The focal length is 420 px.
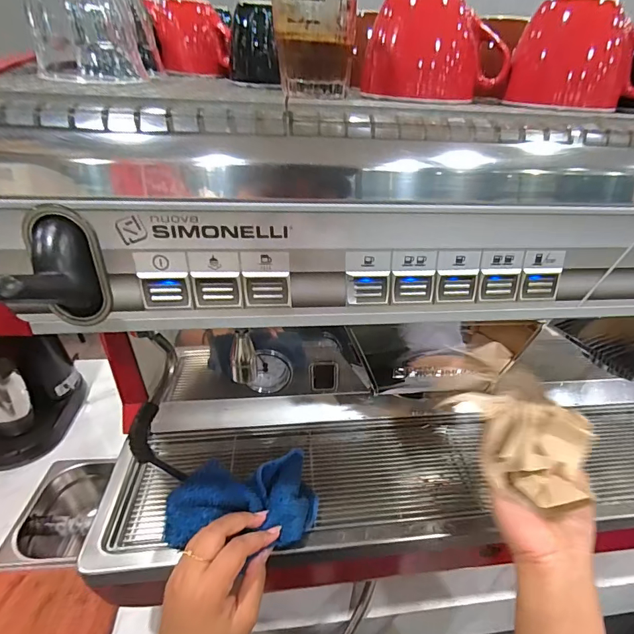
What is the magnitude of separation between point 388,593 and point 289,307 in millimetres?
407

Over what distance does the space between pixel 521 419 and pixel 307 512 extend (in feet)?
0.711

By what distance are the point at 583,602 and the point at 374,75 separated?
416mm

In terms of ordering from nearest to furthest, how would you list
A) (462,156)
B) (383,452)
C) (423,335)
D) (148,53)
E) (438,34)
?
(462,156), (438,34), (148,53), (383,452), (423,335)

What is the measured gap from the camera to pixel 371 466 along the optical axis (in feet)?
1.541

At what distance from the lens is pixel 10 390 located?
26.42 inches

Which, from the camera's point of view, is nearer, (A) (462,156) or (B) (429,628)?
(A) (462,156)

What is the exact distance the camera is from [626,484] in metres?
0.503

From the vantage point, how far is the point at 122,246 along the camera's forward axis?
26.1 cm

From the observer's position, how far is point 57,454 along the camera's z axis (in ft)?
2.237

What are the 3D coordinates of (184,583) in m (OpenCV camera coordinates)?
(-0.102, 0.209, 0.319)

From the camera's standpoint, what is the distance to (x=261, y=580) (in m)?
0.345

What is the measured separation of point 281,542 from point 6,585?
37.2 centimetres

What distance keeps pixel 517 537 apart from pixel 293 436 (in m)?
0.282

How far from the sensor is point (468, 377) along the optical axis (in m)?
0.342

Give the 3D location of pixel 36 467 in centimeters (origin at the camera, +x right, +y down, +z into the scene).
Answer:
(-40.5, 22.5, 64.9)

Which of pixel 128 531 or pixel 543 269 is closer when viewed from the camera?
pixel 543 269

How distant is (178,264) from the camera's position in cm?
26.7

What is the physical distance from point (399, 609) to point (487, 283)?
421 mm

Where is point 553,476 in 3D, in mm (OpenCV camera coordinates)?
(180, 121, 286)

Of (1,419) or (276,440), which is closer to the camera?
(276,440)

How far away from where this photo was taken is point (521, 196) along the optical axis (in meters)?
0.261

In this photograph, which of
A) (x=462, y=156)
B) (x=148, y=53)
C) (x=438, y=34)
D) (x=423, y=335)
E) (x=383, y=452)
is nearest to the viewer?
(x=462, y=156)
